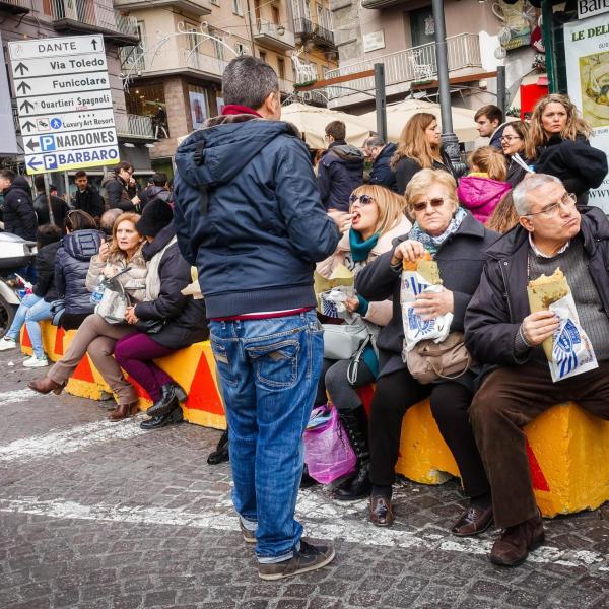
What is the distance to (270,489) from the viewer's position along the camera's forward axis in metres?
3.38

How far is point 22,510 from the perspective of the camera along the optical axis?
179 inches

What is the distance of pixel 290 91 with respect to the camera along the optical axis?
50250 millimetres

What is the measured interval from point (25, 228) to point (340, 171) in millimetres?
5911

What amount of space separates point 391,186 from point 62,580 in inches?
199

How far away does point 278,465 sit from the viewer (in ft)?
11.1

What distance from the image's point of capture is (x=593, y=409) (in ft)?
12.0

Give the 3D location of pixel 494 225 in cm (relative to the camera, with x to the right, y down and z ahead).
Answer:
(108, -45, 467)

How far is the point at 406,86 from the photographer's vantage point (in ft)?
97.2

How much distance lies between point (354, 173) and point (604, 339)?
502 centimetres

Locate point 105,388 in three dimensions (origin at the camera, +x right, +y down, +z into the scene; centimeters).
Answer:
(-176, 74, 727)

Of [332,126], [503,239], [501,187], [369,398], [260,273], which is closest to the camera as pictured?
[260,273]

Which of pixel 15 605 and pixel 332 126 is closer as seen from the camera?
pixel 15 605

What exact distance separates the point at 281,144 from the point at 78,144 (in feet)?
25.6

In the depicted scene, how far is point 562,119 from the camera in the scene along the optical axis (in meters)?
5.54

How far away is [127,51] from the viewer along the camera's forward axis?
40.9 m

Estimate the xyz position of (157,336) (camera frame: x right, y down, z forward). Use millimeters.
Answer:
(-1089, 237, 6125)

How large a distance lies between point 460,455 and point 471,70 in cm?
2577

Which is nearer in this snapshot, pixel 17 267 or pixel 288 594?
pixel 288 594

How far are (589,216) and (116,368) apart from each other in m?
4.13

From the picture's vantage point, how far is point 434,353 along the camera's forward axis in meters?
3.85

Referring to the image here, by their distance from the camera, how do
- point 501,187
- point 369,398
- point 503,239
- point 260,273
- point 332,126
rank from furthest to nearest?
point 332,126
point 501,187
point 369,398
point 503,239
point 260,273

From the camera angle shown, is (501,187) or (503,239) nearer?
(503,239)
